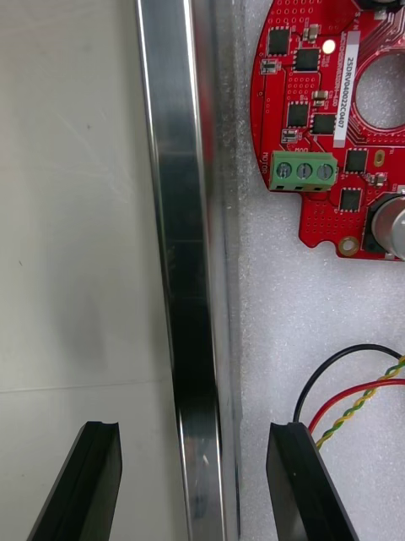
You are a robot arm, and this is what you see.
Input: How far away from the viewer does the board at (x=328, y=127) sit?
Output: Roughly 9.0 cm.
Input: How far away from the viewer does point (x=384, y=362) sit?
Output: Roughly 11.4 cm.
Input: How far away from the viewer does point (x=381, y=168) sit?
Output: Roughly 9.2 cm.
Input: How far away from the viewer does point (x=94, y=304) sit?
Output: Roughly 11.3 cm.
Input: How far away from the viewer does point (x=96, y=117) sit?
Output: Roughly 9.6 cm.
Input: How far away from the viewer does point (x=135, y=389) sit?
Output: Roughly 12.2 cm.
